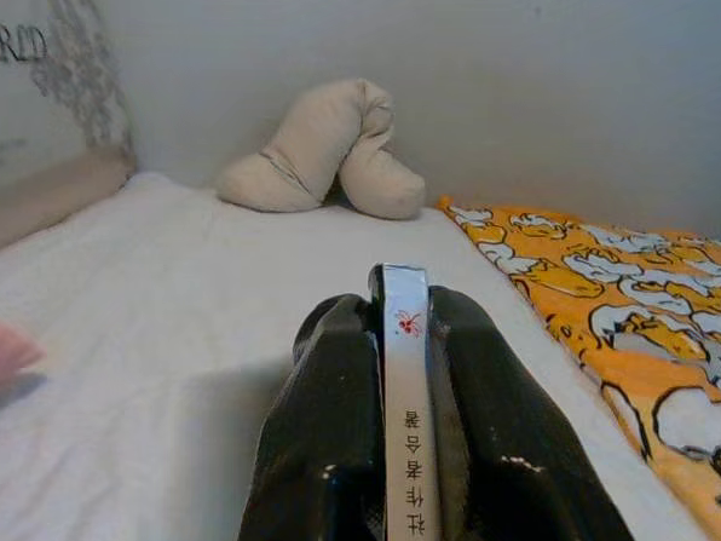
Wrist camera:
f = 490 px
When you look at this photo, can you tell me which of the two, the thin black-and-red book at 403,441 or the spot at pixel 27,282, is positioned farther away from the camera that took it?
the spot at pixel 27,282

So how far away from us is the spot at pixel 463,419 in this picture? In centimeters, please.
6.3 centimeters

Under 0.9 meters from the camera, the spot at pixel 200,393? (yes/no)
yes

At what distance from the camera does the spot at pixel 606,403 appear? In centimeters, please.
53.6 centimeters

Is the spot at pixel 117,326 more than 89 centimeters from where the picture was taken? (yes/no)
no

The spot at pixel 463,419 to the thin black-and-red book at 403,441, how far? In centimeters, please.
1.5 centimeters

